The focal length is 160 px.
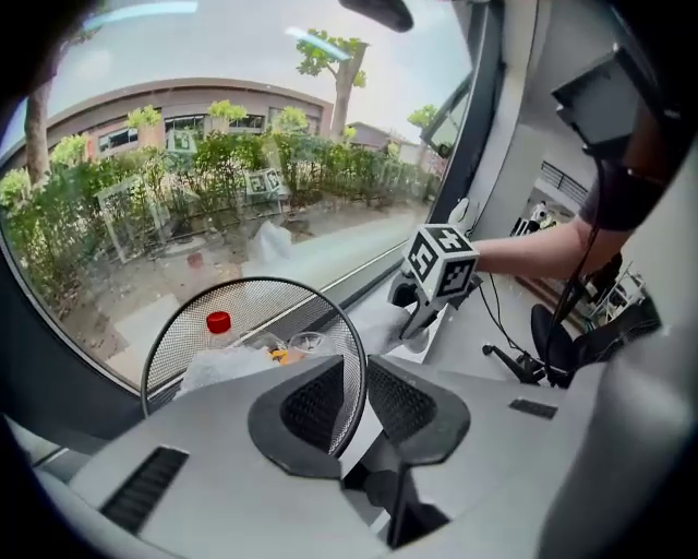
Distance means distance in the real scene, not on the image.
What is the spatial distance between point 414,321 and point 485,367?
0.876 meters

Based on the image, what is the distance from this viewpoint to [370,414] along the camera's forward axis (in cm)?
29.5

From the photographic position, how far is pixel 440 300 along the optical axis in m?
0.215

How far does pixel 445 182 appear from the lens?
84.5cm

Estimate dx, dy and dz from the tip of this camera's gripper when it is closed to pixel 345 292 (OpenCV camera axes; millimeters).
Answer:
(-32, -10, 388)

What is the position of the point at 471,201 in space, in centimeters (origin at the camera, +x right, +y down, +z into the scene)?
(110.9, -71.7, 126.4)

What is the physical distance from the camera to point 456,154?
72.7 cm

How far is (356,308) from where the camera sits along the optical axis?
522 millimetres

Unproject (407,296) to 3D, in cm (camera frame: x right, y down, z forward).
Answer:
(10.4, 3.5, 30.5)

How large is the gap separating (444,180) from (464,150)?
22.1 centimetres

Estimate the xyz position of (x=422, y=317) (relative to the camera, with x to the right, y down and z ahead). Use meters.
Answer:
(0.111, 0.063, 0.248)

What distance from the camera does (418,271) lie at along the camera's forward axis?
8.52 inches

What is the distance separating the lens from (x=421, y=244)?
0.654 feet

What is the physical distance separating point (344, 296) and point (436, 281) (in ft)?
1.083

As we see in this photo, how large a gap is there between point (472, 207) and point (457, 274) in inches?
62.58

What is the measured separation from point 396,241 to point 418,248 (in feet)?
2.142

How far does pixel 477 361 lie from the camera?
0.728 m

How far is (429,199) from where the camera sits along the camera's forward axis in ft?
2.934

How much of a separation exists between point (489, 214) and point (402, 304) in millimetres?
1826
